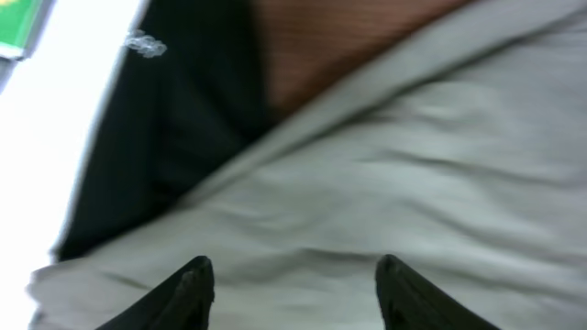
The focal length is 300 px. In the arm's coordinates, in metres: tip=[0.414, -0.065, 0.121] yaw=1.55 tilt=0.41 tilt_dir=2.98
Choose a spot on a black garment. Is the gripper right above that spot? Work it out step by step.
Black garment: at (186, 115)
Where the gripper would land: (285, 209)
Gap right in the image ≈ -0.066 m
Gap up in the image ≈ 0.061 m
Image right, in the arm's axes = (cos(yaw), sin(yaw)) = (cos(1.55), sin(1.55)) = (0.021, 1.000)
Image up, in the arm's axes = (-sin(yaw), cos(yaw)) = (-1.000, 0.021)
Move = gap right × image right + gap up × image up = -0.066 × (0.021, 1.000) + 0.061 × (-1.000, 0.021) = (-0.062, -0.065) m
New position = tip + move = (0.414, -0.065) + (-0.062, -0.065) = (0.352, -0.130) m
Length of the move = √((-0.062)² + (-0.065)²) = 0.090 m
Lined up (within 0.02 m)? 0.090 ≥ 0.02, so no
